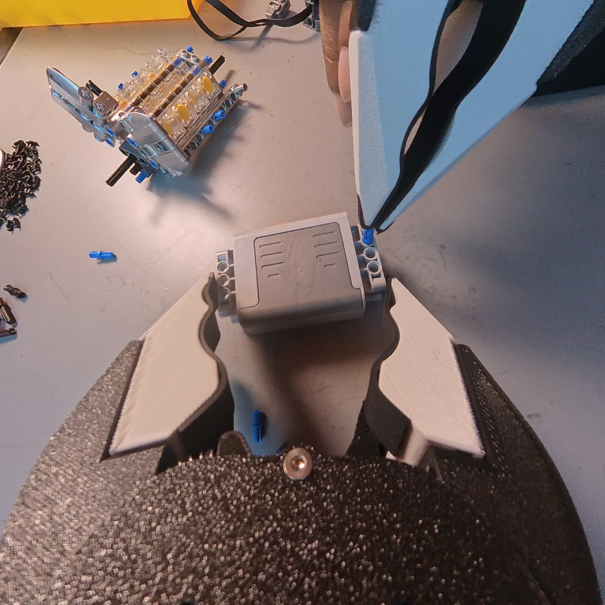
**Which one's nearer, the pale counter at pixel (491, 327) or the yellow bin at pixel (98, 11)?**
The pale counter.

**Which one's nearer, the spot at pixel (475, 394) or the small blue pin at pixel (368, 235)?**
The spot at pixel (475, 394).

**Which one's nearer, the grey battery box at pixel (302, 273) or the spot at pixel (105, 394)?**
The spot at pixel (105, 394).

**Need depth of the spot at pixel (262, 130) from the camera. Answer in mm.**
201 mm.

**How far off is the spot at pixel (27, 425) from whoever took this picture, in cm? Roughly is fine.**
16 cm.

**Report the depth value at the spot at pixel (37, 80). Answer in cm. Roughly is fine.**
26 cm.

